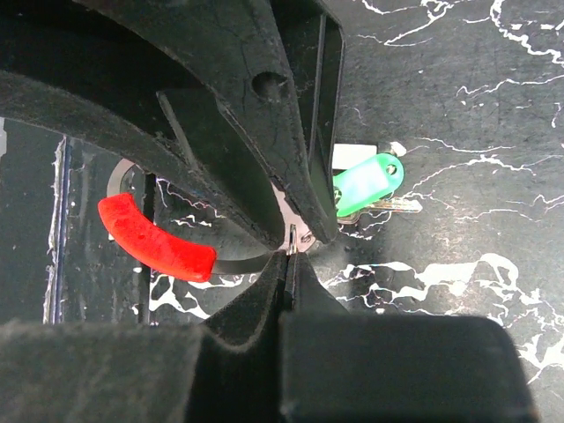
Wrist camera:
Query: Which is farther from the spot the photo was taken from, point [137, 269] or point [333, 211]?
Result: point [137, 269]
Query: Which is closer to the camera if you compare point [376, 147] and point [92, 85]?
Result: point [92, 85]
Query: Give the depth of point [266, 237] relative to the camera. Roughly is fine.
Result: 15 cm
